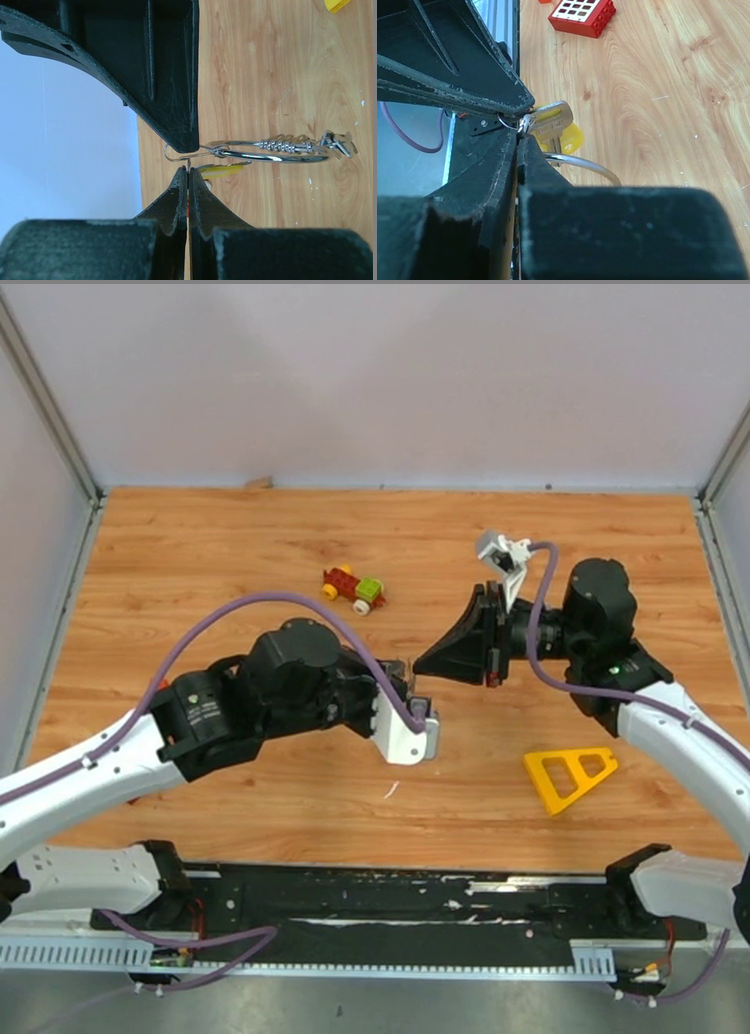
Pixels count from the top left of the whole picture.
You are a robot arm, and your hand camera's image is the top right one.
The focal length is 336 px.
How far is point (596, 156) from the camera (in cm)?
43.5
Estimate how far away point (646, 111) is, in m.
0.44
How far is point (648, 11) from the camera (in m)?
0.53
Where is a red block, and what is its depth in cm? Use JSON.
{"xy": [586, 25], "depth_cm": 53.9}
